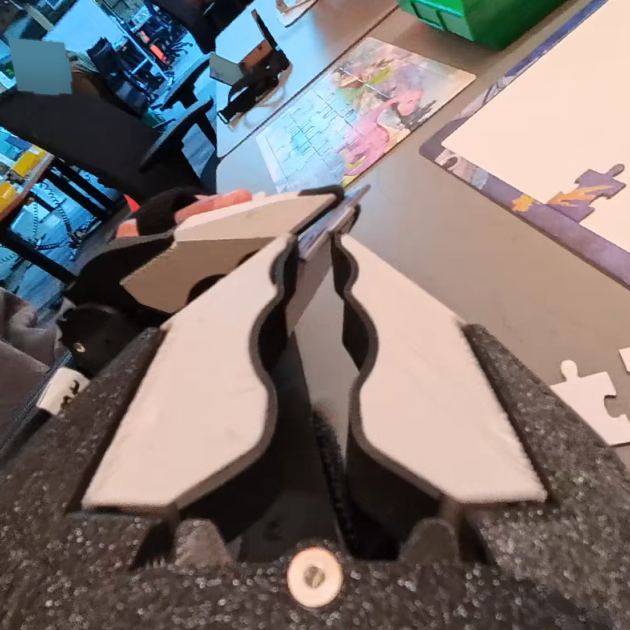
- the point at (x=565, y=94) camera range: 31.1 centimetres
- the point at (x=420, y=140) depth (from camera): 39.8 centimetres
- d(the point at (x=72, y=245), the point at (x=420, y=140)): 454.5 centimetres
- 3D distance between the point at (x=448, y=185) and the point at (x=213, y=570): 33.1 centimetres
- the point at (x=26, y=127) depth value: 107.0 centimetres
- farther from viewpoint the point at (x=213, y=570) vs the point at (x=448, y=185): the point at (x=448, y=185)
